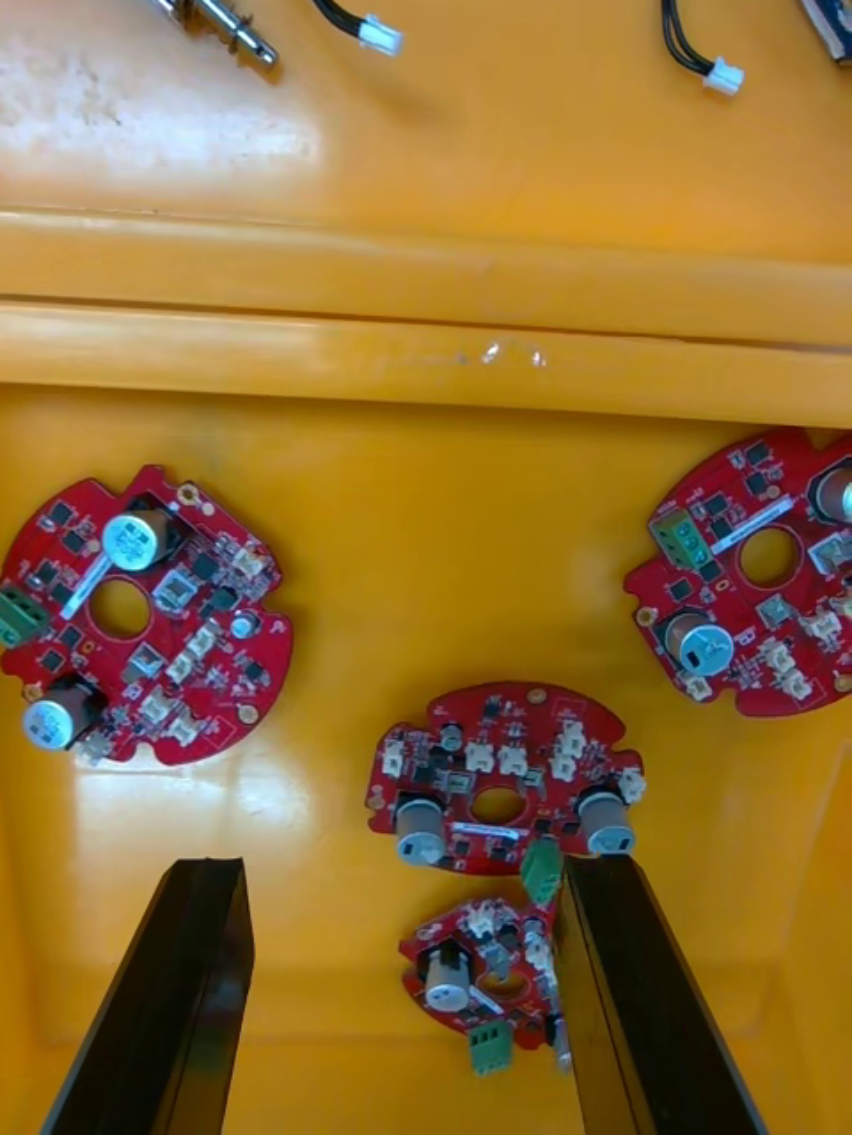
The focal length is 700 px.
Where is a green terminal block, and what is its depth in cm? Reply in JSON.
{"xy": [489, 1047], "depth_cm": 28.0}
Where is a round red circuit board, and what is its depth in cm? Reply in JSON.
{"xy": [551, 751], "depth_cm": 22.9}
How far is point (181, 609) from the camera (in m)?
0.207
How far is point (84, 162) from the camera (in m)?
0.177
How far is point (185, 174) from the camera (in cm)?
18.0
